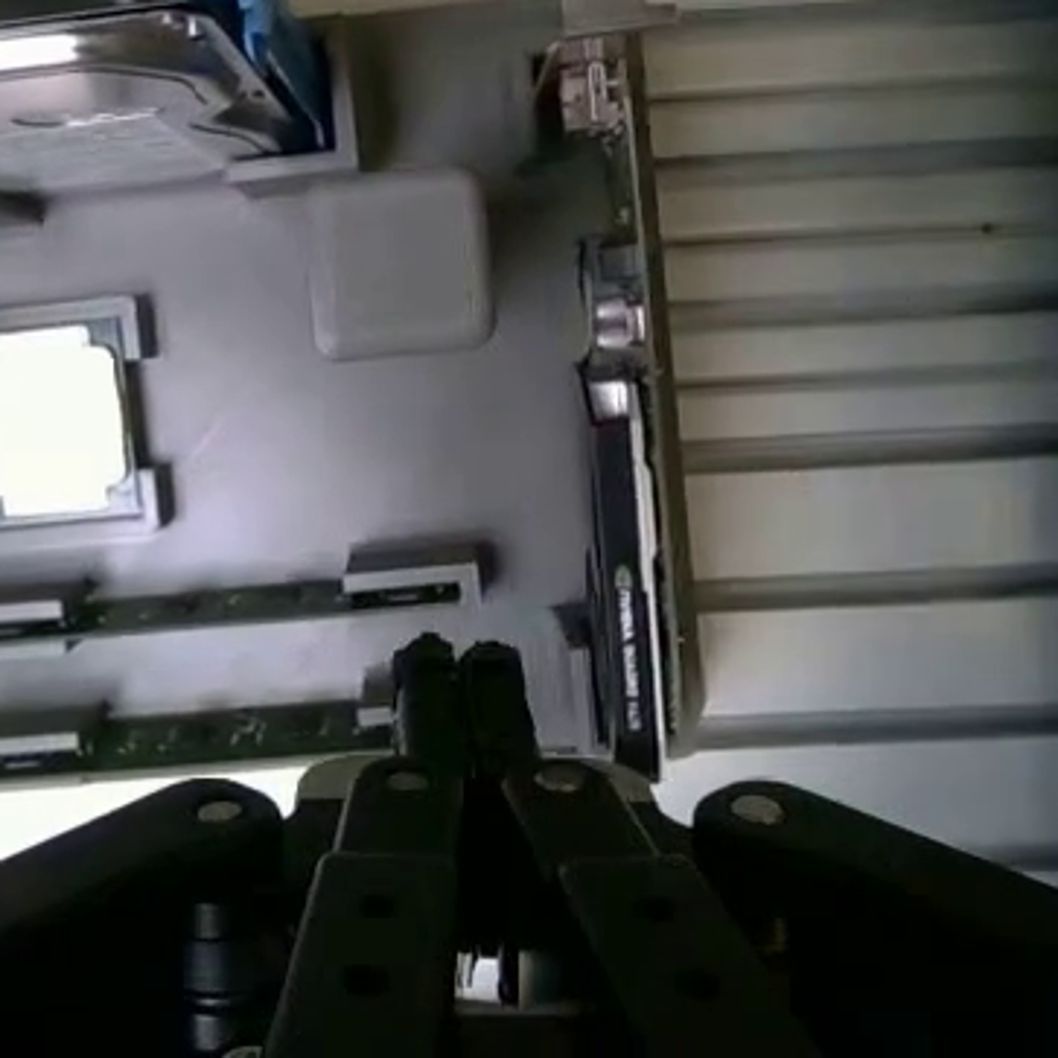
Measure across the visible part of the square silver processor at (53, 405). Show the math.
True size: about 5.9 cm
Opposite edges: (43, 308), (66, 522)
Size in pixels = sqrt((66 - 43)^2 + (522 - 308)^2) = 215 px
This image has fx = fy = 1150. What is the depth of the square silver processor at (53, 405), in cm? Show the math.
Depth = focal length * true size / size in pixels = 1150 * 5.9 / 215 = 31.6 cm
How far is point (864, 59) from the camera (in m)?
0.312
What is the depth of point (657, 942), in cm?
8.0
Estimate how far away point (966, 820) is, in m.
0.319
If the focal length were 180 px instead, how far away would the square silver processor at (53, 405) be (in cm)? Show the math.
Depth = focal length * true size / size in pixels = 180 * 5.9 / 215 = 4.9 cm
